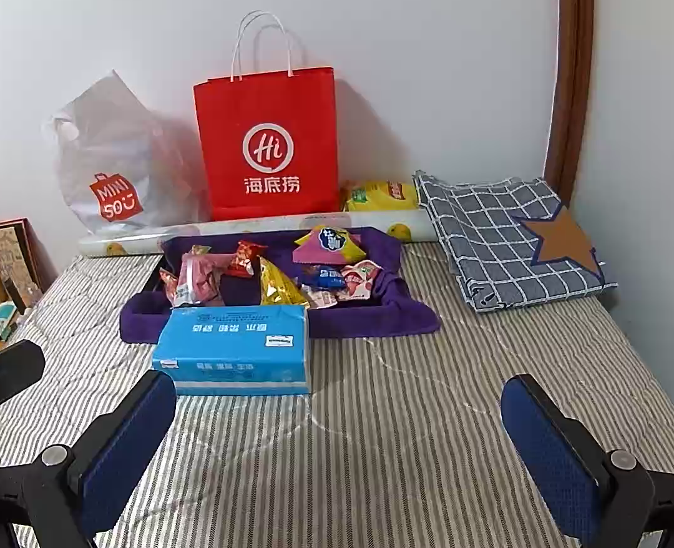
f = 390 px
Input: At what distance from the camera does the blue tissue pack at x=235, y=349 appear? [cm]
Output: 35
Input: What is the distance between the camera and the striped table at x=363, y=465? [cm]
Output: 31
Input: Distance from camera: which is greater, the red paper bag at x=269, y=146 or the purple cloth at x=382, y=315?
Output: red paper bag
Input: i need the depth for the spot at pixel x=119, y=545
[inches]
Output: 9
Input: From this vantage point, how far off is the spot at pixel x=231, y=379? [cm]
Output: 36
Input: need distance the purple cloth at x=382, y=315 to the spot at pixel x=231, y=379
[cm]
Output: 18
